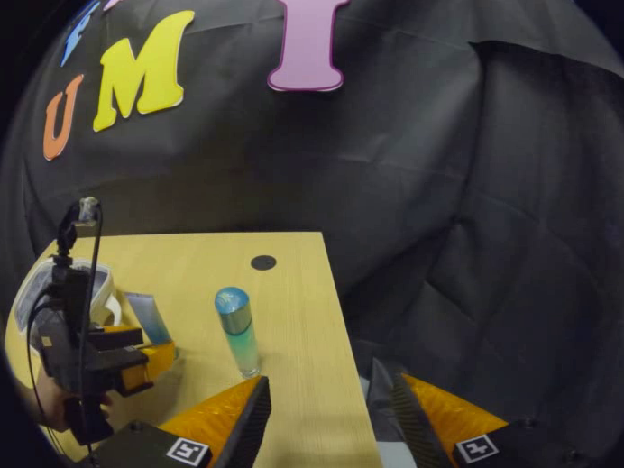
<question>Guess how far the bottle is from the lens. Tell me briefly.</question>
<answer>Roughly 266 millimeters.</answer>
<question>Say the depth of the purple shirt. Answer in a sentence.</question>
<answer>I don't see a purple shirt.</answer>
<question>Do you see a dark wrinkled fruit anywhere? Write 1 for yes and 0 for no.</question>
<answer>0</answer>
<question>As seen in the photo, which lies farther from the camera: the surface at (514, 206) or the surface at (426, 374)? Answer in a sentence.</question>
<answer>The surface at (426, 374) is further.</answer>
